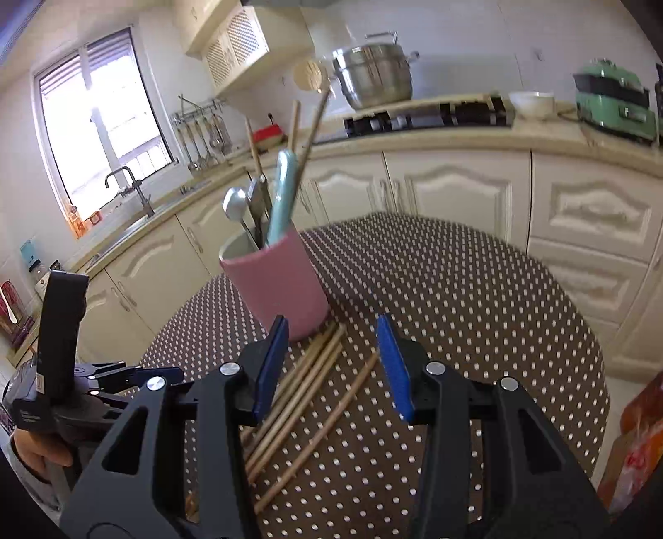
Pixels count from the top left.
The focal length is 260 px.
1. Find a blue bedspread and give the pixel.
I can't see the blue bedspread here.
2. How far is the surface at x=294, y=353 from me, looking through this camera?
It's 246 mm away.
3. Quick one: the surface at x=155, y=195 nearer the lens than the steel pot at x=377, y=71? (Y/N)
N
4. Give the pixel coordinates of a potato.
I'd need a view that shows the potato, and this one doesn't.
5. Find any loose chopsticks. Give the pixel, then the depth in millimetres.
x=307, y=386, 203 mm
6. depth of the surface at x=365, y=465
Depth: 134 mm.
